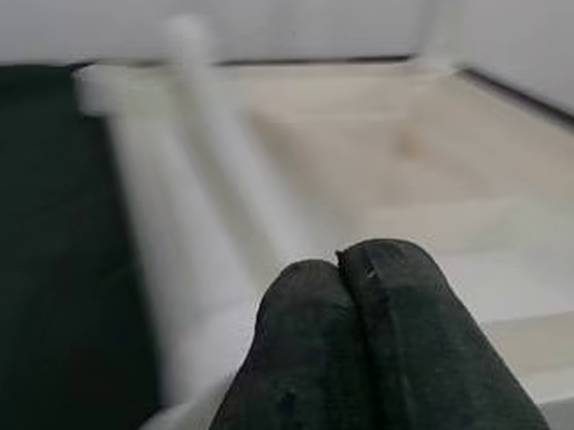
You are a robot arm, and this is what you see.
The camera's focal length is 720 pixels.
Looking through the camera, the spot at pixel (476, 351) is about 0.07 m away.
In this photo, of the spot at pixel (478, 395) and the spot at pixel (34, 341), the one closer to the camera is the spot at pixel (478, 395).
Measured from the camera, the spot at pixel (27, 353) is 0.33 m away.
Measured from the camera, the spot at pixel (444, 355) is 0.07 m away.
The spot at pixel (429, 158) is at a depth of 0.51 m.
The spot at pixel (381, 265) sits 0.08 m from the camera.
